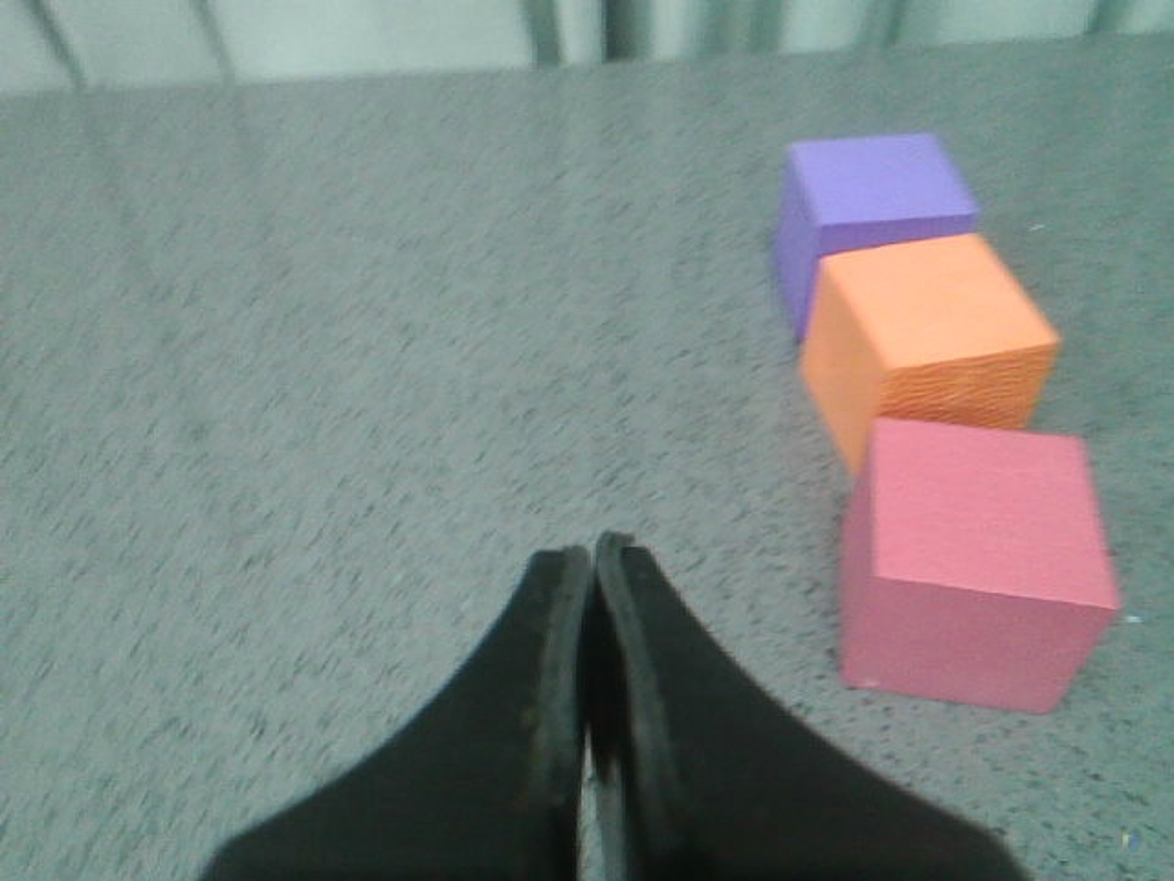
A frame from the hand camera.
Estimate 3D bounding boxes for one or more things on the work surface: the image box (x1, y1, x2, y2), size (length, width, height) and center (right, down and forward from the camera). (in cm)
pink cube: [840, 418, 1121, 712], [6.2, 5.9, 6.0], [11.0, 3.9, 27.3] cm

